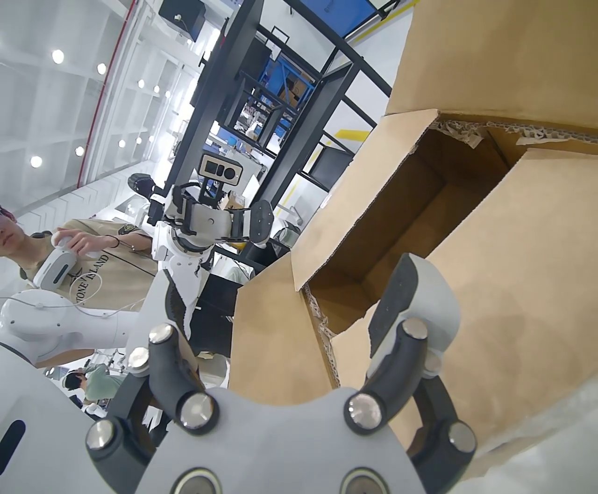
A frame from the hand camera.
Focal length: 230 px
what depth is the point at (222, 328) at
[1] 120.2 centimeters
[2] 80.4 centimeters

2

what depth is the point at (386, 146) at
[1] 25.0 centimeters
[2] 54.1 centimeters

1

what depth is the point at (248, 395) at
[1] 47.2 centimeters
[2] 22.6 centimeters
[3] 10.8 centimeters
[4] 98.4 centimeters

2

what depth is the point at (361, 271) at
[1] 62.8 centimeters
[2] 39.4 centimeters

2

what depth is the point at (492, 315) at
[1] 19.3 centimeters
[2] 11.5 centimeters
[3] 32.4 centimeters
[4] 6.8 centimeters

2

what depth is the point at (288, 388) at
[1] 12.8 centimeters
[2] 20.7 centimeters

2

